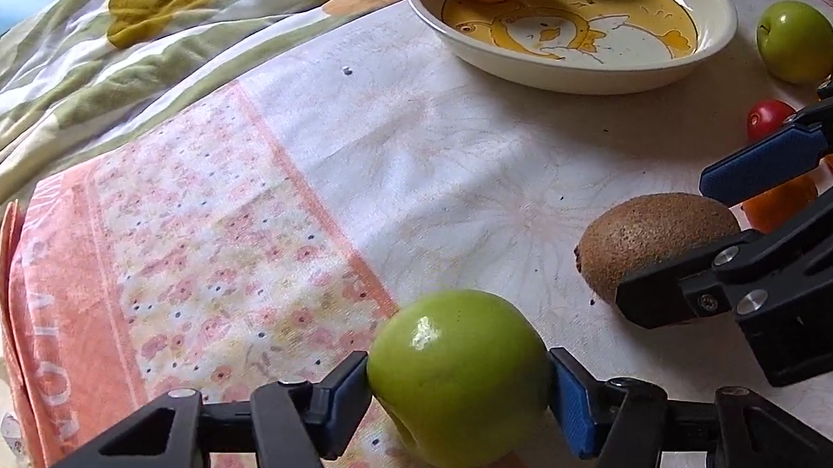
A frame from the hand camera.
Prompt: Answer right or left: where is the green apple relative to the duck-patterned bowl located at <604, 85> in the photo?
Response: Left

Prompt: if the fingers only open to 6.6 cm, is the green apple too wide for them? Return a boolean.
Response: False

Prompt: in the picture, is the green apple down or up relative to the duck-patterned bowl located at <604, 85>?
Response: Down

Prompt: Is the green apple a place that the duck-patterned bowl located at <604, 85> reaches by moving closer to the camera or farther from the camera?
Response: Closer

